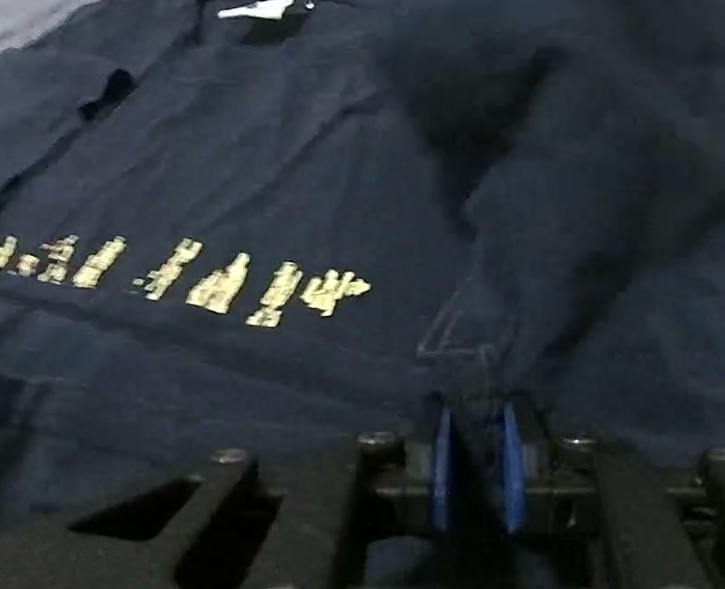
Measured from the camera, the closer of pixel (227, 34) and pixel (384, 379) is pixel (384, 379).
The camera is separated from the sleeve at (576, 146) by 17 cm.
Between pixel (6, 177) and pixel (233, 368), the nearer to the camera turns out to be pixel (233, 368).
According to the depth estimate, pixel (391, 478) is 10 cm from the camera.
